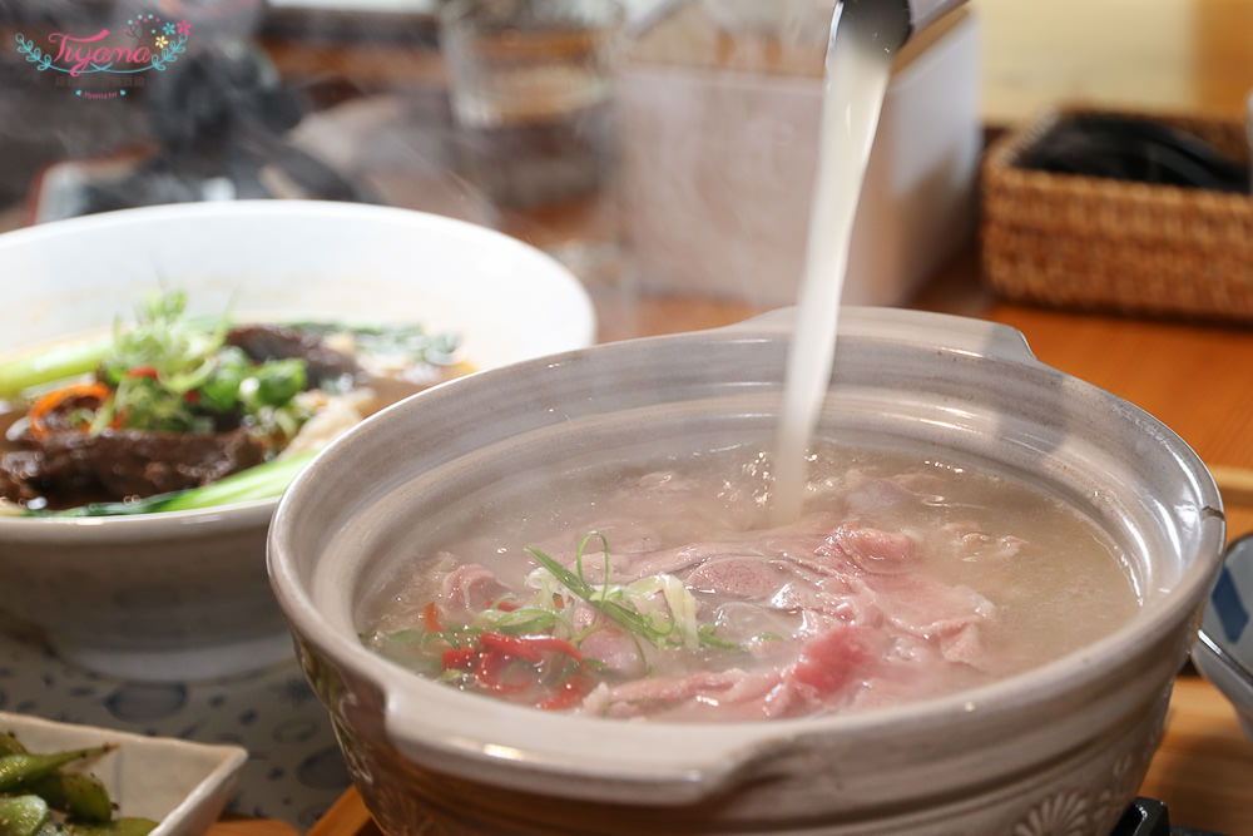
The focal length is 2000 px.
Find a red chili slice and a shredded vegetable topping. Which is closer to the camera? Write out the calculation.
Red chili slice: pixel (58, 400), depth ≈ 69.1 cm
Shredded vegetable topping: pixel (551, 633), depth ≈ 47.6 cm
Depths: 47.6 < 69.1
Closer: shredded vegetable topping
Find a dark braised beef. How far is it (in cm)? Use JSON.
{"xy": [295, 349], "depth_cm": 69.9}
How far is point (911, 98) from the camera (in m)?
0.82
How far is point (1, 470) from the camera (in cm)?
63.8
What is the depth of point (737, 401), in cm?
54.4
